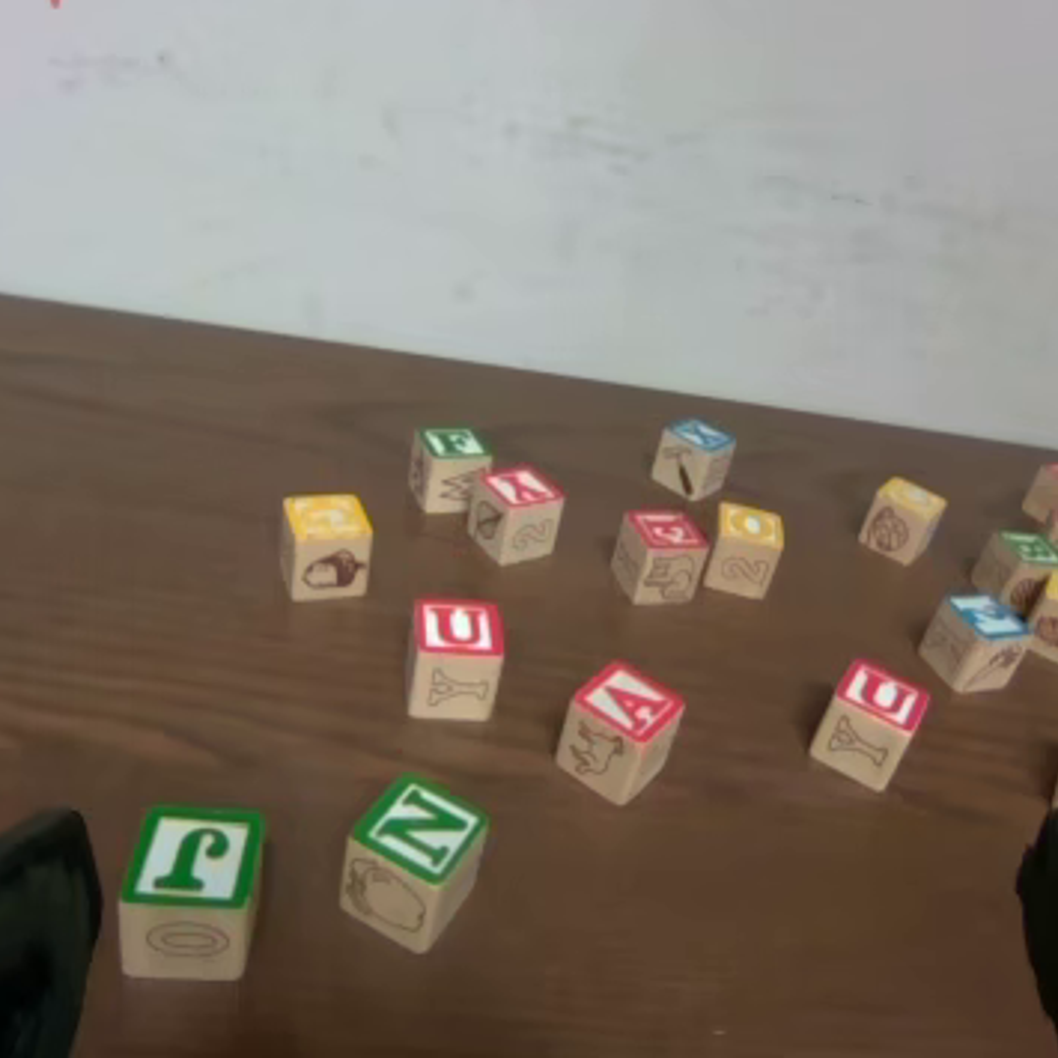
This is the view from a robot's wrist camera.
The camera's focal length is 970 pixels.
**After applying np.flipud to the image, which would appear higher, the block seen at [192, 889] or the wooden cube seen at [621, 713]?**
the block

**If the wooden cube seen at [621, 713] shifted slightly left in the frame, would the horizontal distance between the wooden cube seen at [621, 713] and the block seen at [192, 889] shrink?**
yes

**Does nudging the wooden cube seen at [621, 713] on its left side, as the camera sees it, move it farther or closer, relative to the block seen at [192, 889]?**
farther

